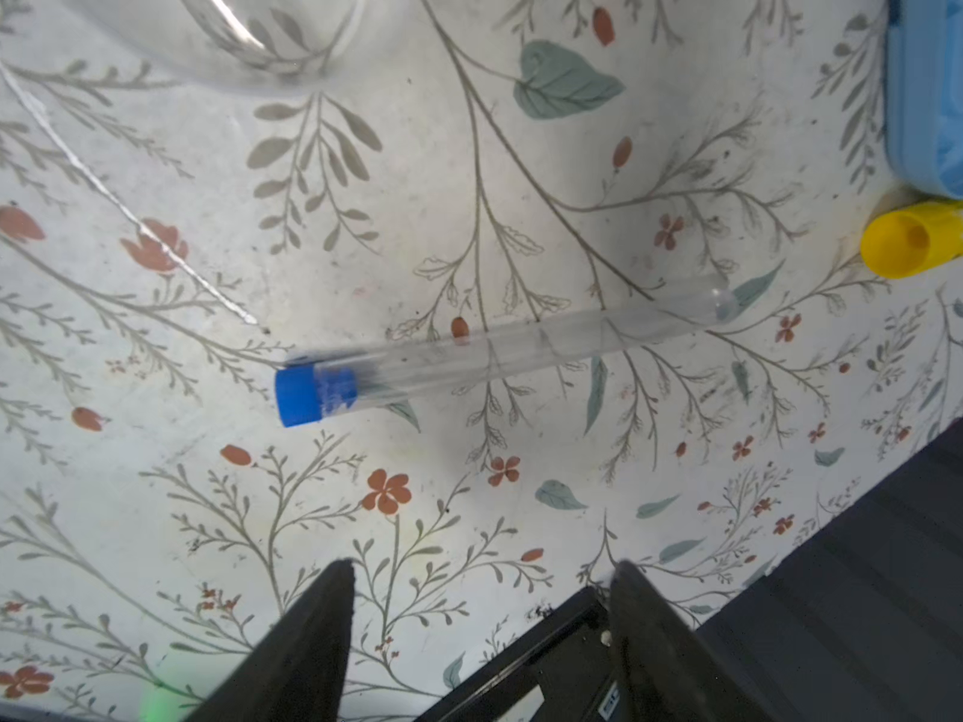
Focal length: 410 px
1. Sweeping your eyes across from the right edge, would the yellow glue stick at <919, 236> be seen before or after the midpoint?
before
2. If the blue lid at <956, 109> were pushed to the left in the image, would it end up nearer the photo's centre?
yes
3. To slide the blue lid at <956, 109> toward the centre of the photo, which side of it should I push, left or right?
right
